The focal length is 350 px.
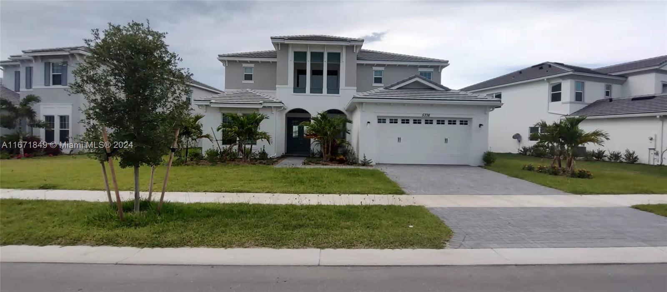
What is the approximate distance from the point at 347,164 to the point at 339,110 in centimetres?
628

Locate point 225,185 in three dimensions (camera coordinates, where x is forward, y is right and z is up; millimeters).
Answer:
(10719, -3294, -1206)

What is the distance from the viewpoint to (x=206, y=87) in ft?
101

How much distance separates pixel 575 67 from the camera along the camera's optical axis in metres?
26.7

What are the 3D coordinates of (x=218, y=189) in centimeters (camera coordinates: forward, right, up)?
(1006, -328, -125)

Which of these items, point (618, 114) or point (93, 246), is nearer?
point (93, 246)

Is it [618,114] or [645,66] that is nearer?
[618,114]

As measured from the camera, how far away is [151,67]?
638cm

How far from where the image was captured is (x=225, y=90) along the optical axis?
2328cm

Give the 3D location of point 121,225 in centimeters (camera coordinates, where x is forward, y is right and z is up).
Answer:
(650, -391, -146)

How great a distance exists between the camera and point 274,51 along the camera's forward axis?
2473cm

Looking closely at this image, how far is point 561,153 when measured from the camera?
47.8 feet

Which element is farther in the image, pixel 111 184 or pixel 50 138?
pixel 50 138

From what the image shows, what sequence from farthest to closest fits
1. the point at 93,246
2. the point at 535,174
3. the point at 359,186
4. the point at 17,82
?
1. the point at 17,82
2. the point at 535,174
3. the point at 359,186
4. the point at 93,246

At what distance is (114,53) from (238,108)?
493 inches

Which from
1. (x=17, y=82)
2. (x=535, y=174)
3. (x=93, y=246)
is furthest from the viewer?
(x=17, y=82)

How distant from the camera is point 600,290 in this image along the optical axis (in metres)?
4.28

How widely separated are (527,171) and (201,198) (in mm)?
13467

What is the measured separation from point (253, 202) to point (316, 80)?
15.7 m

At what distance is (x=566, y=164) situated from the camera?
48.1 ft

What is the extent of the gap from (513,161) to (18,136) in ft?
92.8

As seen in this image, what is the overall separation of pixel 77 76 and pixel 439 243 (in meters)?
6.89

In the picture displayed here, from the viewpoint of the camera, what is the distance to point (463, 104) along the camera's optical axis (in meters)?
16.4
